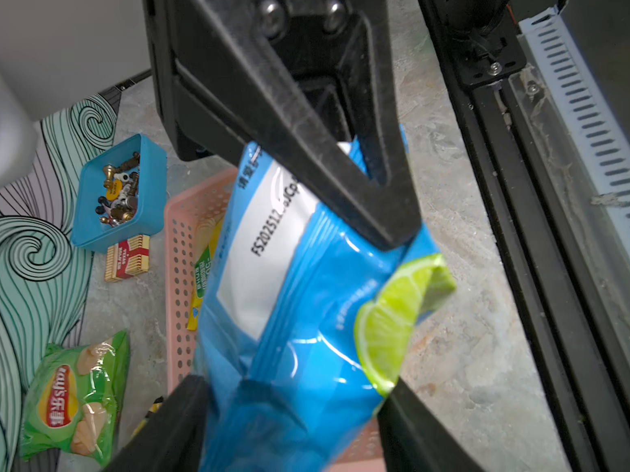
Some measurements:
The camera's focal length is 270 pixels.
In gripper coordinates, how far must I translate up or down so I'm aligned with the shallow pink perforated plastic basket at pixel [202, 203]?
Down: 6.6 cm
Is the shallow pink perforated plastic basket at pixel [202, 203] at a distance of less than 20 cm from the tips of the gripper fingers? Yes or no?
No
